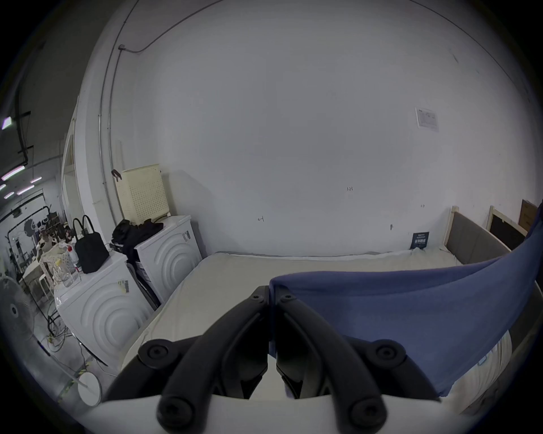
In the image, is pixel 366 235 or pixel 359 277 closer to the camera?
pixel 359 277

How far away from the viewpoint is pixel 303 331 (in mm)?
62

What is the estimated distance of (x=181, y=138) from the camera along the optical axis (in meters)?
1.12

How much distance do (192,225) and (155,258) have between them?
57.9cm

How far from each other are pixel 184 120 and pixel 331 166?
122.0cm

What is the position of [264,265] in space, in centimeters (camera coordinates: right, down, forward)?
(-4.6, 32.0, 103.9)

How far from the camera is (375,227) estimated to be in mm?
998

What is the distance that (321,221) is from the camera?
42.72 inches

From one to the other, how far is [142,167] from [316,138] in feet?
4.28

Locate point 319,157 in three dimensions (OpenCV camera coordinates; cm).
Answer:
(30.3, -37.9, 94.3)

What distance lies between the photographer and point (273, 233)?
1.21 meters

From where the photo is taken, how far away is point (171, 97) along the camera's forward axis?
1.00 meters

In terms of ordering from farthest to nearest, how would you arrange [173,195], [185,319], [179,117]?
[173,195], [179,117], [185,319]

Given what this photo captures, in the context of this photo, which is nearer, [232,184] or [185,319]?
[185,319]

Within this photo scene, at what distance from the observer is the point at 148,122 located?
1.13m

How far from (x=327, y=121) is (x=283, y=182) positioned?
1.655 feet

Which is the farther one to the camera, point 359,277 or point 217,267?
point 217,267

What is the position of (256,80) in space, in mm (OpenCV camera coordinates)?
(-103, -940, 836)

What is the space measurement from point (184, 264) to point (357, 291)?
4.259 feet

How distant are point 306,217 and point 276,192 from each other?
27.5 cm

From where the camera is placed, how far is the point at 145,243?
798 millimetres

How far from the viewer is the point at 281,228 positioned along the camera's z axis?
46.56 inches

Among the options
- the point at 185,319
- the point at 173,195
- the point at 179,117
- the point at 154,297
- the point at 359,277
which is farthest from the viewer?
the point at 173,195
